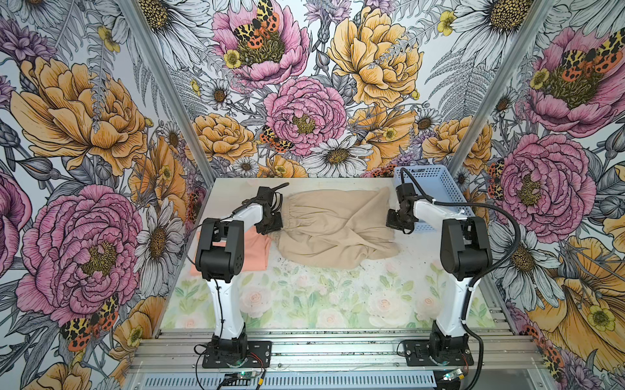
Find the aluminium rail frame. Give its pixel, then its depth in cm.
(158, 350), 81.0 cm
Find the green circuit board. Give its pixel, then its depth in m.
(246, 374), 0.722 m
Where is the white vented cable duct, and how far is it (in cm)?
(290, 381), 71.8 cm
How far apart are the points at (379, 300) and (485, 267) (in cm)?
39.8
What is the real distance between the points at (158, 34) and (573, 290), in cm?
142.6
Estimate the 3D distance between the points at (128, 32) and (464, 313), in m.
1.222
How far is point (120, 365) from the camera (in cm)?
70.3
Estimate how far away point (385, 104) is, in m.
0.983
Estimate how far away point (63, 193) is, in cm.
54.7
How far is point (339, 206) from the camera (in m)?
1.104
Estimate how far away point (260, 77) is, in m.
0.898
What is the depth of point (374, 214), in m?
1.090
